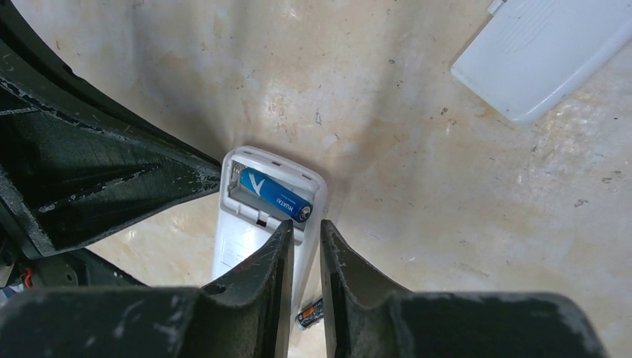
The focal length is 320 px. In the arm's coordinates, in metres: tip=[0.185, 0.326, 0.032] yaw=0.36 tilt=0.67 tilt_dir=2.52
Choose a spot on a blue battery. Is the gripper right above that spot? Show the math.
Blue battery: pixel (277, 195)
Spot straight below the gripper: (311, 221)
Gap right in the image ≈ -0.017 m
Gap up in the image ≈ 0.011 m
Image right, in the arm's axes = (cos(yaw), sin(yaw)) = (cos(0.36), sin(0.36)) = (0.936, 0.352)
Image up, in the arm's axes = (-sin(yaw), cos(yaw)) = (-0.352, 0.936)
Move = gap right × image right + gap up × image up = -0.017 × (0.936, 0.352) + 0.011 × (-0.352, 0.936) = (-0.020, 0.004) m
Target = tip + move = (0.185, 0.326) + (-0.020, 0.004) = (0.165, 0.330) m
Distance to move = √((-0.020)² + 0.004²) = 0.02040 m
Lined up (within 0.02 m)? 0.02040 ≥ 0.02, so no
